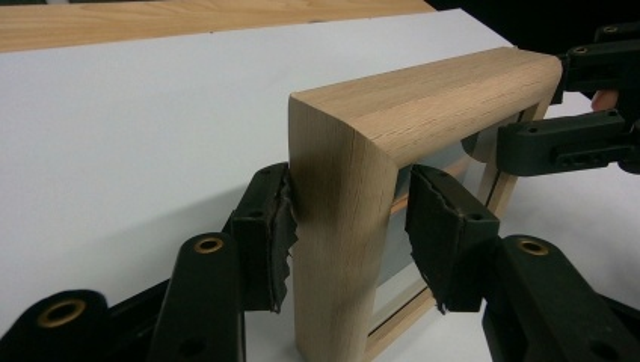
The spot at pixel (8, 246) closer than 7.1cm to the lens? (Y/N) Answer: N
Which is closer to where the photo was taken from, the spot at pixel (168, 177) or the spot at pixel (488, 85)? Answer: the spot at pixel (488, 85)
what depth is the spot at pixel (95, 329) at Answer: 5.4cm
